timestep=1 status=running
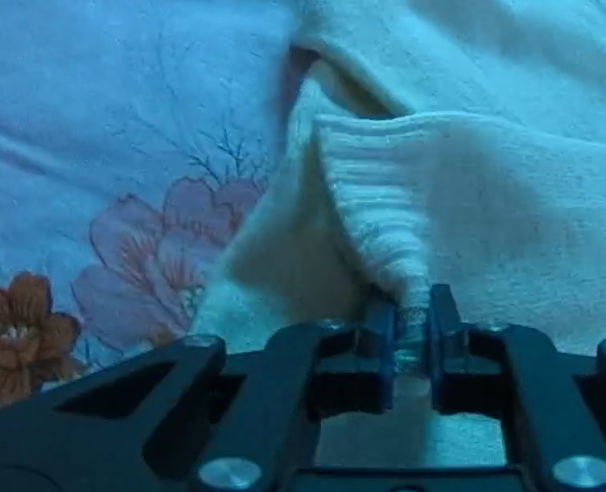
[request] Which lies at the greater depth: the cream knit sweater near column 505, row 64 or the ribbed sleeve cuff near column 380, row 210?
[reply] The cream knit sweater.
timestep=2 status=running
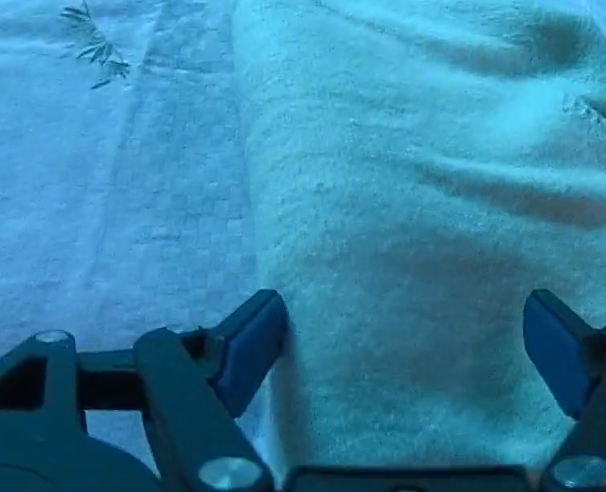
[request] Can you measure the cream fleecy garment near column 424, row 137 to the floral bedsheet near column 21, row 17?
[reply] 0.202 m.
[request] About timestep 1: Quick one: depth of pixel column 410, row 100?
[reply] 0.178 m.
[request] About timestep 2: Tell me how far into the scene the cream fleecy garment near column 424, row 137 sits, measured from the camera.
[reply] 0.202 m.
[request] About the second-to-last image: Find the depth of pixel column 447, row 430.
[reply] 0.141 m.
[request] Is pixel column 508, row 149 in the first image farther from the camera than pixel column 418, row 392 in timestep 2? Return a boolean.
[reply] True
